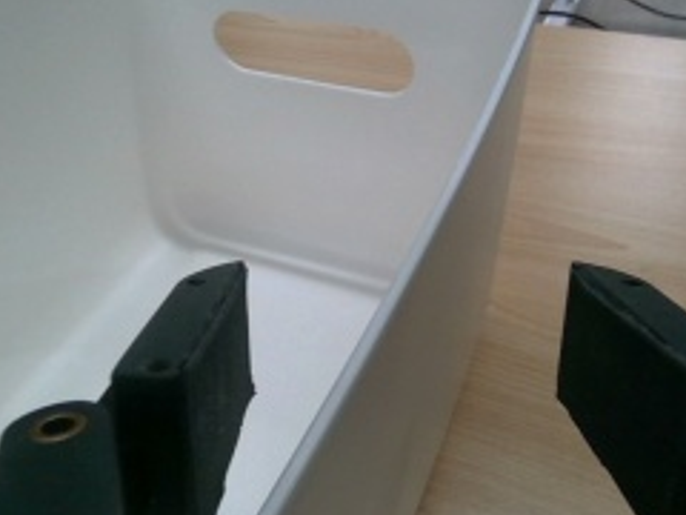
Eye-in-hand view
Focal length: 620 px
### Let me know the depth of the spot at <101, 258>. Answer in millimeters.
about 282 mm

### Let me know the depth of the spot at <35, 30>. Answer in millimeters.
about 239 mm

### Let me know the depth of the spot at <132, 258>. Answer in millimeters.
about 294 mm

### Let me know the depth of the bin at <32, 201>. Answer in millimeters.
about 250 mm

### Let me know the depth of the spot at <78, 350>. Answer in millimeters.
about 265 mm

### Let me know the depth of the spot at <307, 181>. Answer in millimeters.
about 271 mm

